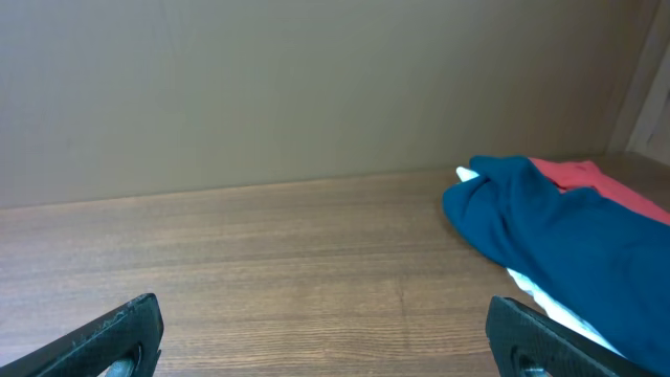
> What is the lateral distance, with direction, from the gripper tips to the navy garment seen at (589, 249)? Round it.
0.24 m right.
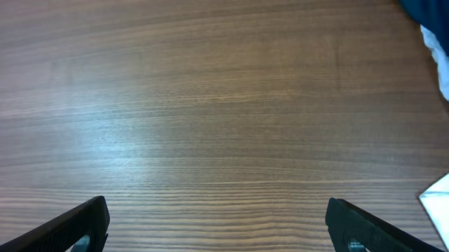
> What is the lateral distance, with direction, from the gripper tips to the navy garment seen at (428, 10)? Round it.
0.29 m right.
